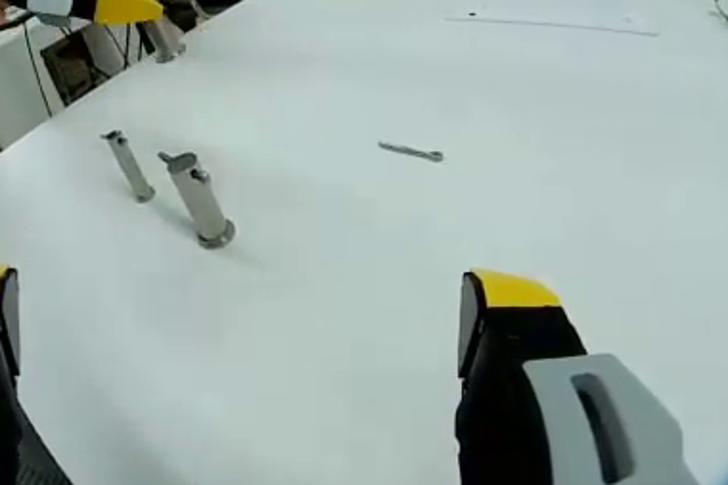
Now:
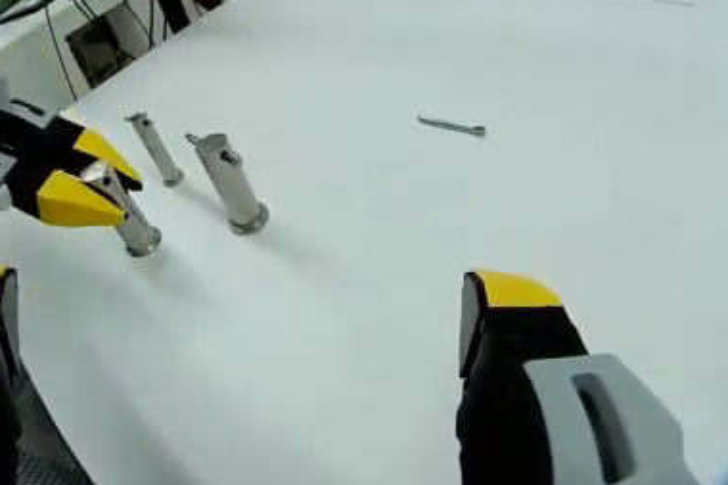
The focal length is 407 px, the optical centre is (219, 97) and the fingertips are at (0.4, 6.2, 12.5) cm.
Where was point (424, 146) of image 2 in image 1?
[387, 168]
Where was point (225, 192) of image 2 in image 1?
[194, 208]
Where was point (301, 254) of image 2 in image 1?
[267, 267]
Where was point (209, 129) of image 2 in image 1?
[181, 148]
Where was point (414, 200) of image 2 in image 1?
[376, 218]
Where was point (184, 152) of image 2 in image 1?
[157, 170]
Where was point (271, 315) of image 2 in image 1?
[237, 322]
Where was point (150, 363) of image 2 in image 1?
[125, 367]
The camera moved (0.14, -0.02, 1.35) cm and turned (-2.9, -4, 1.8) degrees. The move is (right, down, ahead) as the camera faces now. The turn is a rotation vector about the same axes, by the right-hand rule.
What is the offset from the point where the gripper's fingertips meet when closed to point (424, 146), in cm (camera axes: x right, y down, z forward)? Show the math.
Match in image 1: (387, 168)
Lens distortion: too large to triangulate
Depth by eye ≈ 24.3 cm
Right of the camera ≈ 13.5 cm
Down from the camera ≈ 3.2 cm
Offset = (right, down, depth) - fingertips = (13.5, 3.2, 24.3) - (0.4, 6.2, 12.5) = (13.1, -3.0, 11.8) cm
Between the fingers? no
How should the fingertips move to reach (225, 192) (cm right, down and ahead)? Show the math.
Match in image 1: (194, 208)
Lens distortion: small
Corrected for the turn = (194, 208) rotated by (2.9, 4, -1.8) degrees = (226, 186)
Shift in y = 186 - 192 = -6 px, too small to triangulate
Depth by eye ≈ 23.2 cm
Right of the camera = (x - centre x) × depth / focal length = (225 - 219) × 23.2 / 407 = 0.3 cm
Down from the camera = (y - centre y) × depth / focal length = (192 - 97) × 23.2 / 407 = 5.4 cm
Offset = (right, down, depth) - fingertips = (0.3, 5.4, 23.2) - (0.4, 6.2, 12.5) = (-0.1, -0.8, 10.7) cm
Between the fingers? no
